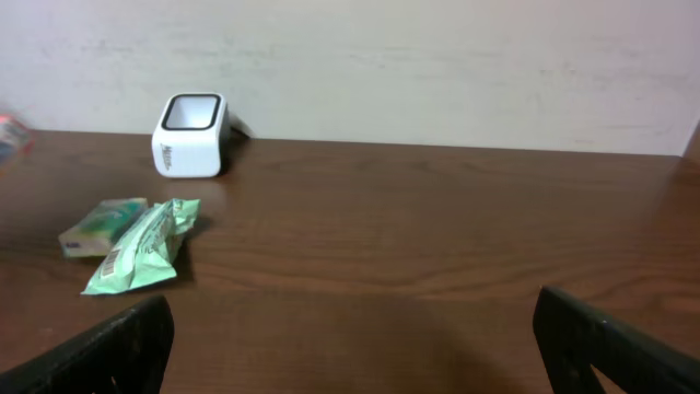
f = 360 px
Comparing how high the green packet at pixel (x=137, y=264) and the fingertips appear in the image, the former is higher.
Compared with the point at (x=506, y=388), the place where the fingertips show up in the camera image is higher.
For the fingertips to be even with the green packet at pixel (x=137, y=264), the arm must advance 6.8 inches.
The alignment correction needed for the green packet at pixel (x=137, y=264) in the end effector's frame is 7.0 inches to the left and 4.1 inches down.
